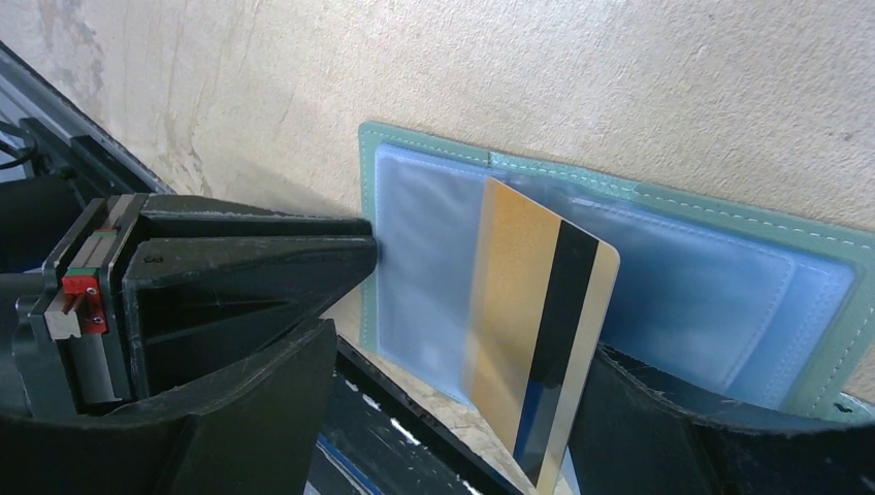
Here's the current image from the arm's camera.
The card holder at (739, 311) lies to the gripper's right.
